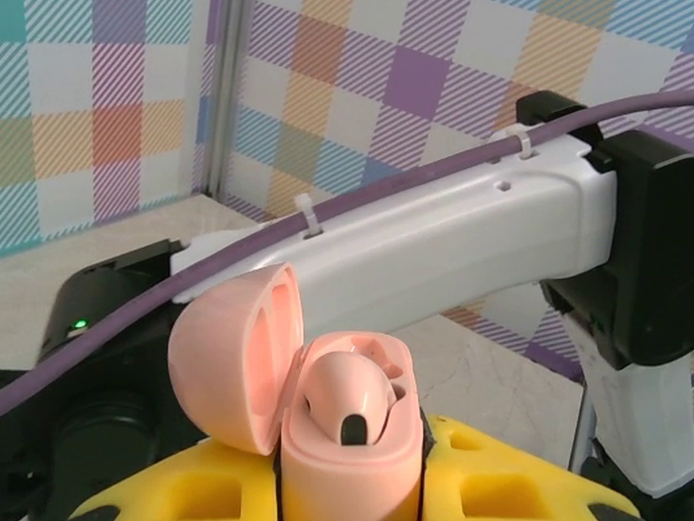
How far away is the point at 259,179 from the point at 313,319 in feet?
2.617

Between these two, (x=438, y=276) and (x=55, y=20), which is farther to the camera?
(x=55, y=20)

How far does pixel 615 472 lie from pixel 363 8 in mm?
678

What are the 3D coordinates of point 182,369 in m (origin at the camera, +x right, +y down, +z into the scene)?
(-0.022, 0.015, 0.068)

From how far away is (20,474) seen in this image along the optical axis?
8.00 inches

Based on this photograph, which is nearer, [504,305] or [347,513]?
[347,513]

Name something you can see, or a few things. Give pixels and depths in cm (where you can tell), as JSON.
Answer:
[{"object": "charging case", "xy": [343, 503], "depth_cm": 6.3}, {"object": "purple cable", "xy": [366, 193]}]

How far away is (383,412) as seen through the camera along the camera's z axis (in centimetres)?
7.1

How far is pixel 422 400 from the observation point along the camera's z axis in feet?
1.991

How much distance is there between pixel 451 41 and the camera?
2.350 feet

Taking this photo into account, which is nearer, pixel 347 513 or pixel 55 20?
pixel 347 513

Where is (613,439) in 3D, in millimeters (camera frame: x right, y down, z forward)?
(195, 131, 371)

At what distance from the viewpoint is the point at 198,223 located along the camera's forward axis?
33.21 inches

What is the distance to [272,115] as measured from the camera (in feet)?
2.961

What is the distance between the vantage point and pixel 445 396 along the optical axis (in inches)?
24.48

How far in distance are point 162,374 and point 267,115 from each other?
0.788 metres

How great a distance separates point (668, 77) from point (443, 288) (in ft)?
1.892

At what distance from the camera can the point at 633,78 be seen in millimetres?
626
